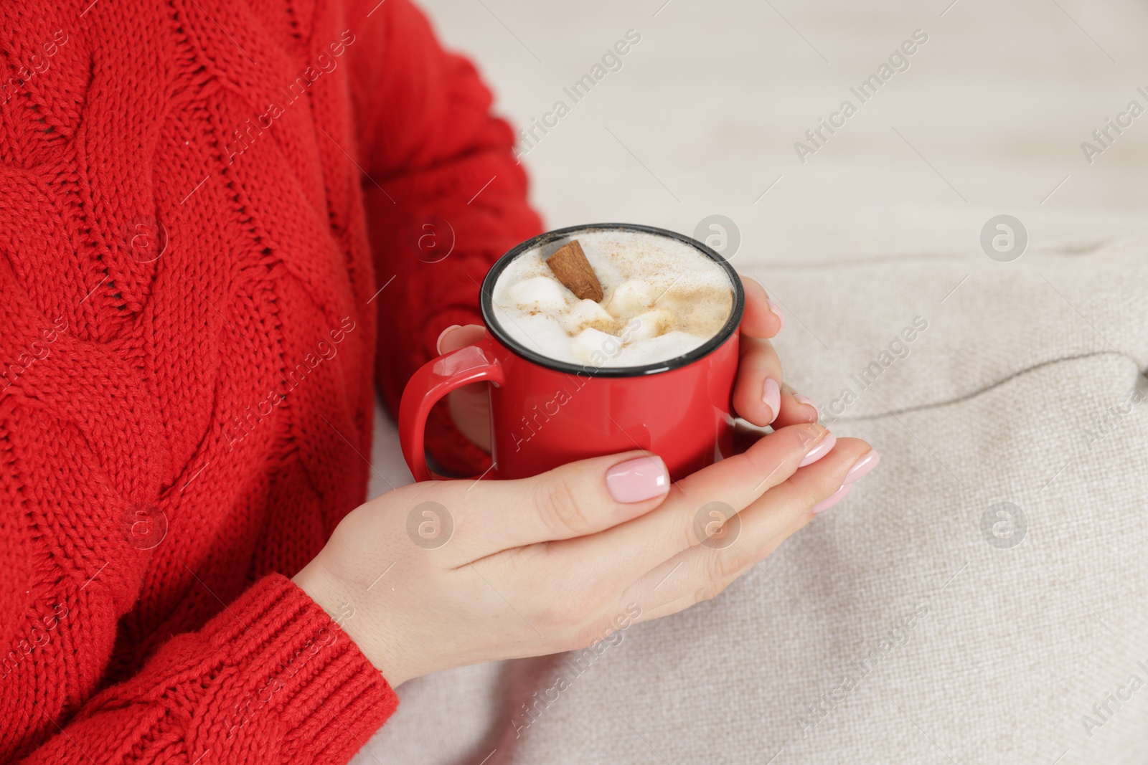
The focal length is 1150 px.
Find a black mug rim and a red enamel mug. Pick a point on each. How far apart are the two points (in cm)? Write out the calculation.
Black mug rim: at (608, 371), depth: about 34.6 cm
Red enamel mug: at (588, 392), depth: about 35.4 cm
Gap in the image plane: about 0.9 cm
Depth gap = 35.4 - 34.6 = 0.8 cm
Distance = sqrt(gap in the image plane^2 + depth gap^2) = sqrt(0.9^2 + 0.8^2) = 1.2 cm
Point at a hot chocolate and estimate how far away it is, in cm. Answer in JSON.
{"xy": [629, 303], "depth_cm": 38.0}
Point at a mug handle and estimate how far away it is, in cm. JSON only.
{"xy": [434, 391], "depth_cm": 37.2}
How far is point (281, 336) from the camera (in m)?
0.436
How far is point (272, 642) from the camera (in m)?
0.384
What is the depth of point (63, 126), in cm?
40.1
